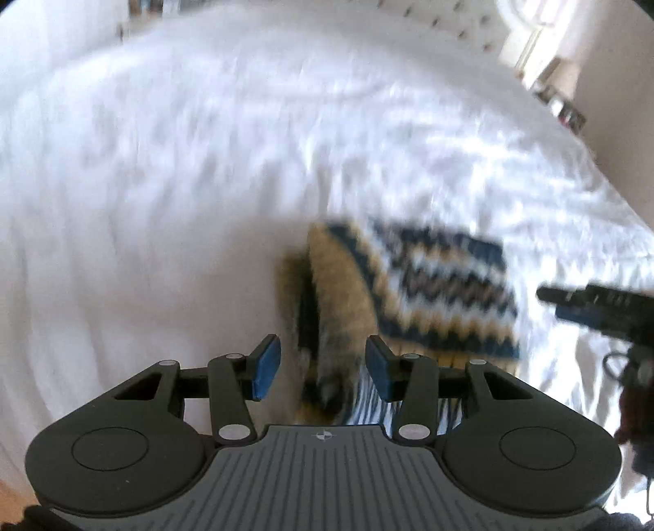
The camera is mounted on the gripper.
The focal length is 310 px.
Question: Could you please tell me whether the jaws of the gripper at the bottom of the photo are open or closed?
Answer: Open

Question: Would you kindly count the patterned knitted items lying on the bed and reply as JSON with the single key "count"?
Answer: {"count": 1}

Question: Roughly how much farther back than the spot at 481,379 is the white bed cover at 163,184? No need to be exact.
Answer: Around 21 cm

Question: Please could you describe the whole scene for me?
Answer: A black gripper reaches over a bed with a shiny, wrinkled white cover. A knitted item with zigzag bands of dark blue, tan and white lies just beyond its jaws, and part of another black device shows at the right edge. A pale headboard and a small lamp are visible in the background.

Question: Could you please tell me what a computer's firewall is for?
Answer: Blocking unwanted network traffic

